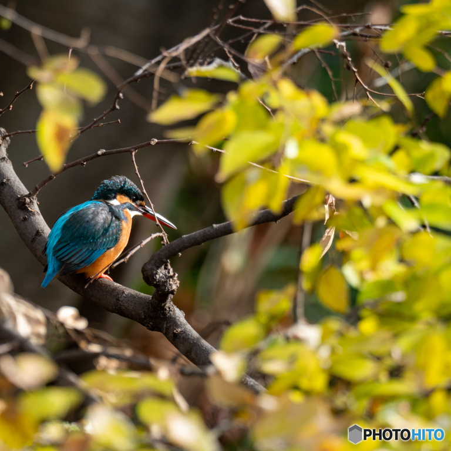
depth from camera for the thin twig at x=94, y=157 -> 17.7 inches.
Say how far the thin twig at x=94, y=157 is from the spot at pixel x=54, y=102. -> 5.7 inches.
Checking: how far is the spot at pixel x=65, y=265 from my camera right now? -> 22.6 inches.
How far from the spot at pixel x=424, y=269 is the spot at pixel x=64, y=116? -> 7.3 inches.
